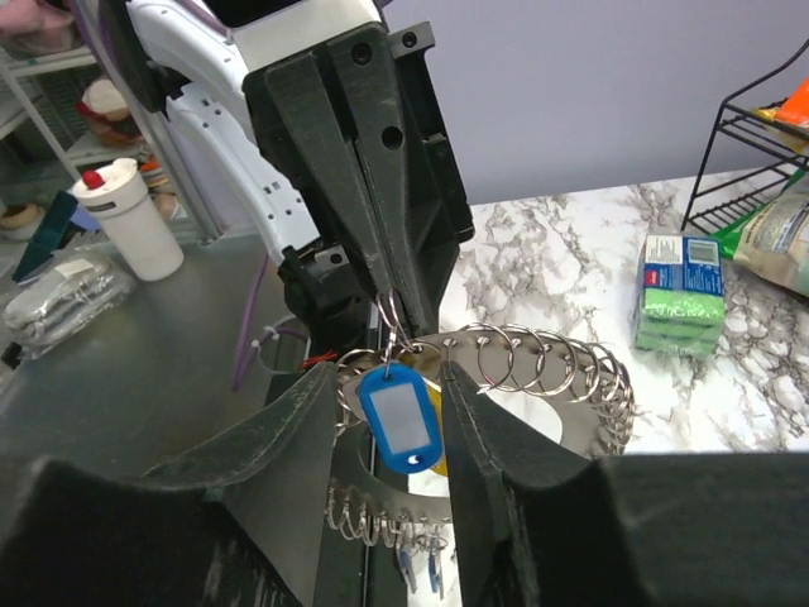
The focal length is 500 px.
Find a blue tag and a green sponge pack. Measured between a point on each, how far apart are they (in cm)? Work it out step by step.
Blue tag: at (395, 397), depth ~ 15.7 cm
Green sponge pack: at (678, 319), depth ~ 48.4 cm
Gap in the image plane ~ 27.0 cm
Depth gap = 48.4 - 15.7 = 32.7 cm
Total distance = sqrt(gap in the image plane**2 + depth gap**2) = sqrt(27.0**2 + 32.7**2) = 42.4 cm
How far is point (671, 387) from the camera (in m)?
0.493
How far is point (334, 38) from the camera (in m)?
0.183
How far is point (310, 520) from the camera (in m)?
0.100
